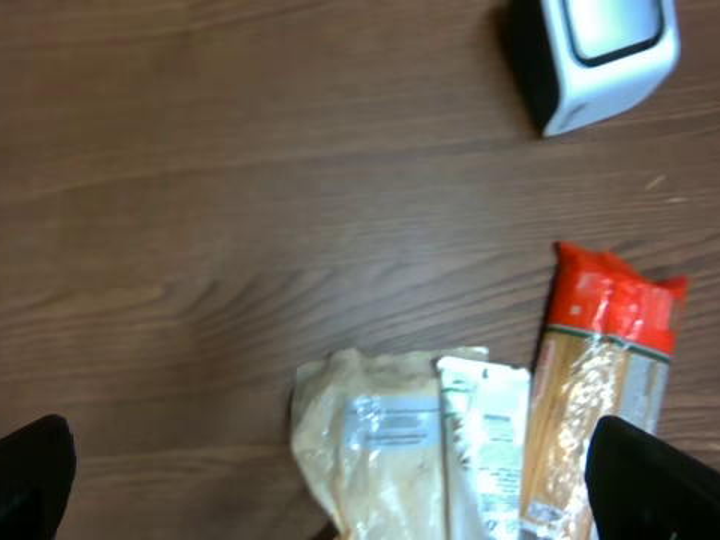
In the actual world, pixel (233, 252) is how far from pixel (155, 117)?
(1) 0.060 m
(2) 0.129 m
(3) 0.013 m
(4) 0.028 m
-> (2)
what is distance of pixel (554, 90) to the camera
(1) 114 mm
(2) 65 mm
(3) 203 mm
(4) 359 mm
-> (4)
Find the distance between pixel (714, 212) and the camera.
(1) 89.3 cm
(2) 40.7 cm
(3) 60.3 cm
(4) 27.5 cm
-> (2)
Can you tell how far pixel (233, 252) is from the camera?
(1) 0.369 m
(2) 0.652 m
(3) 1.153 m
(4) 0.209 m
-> (1)
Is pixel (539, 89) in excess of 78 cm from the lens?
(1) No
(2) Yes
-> (1)
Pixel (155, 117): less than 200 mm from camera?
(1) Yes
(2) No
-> (2)
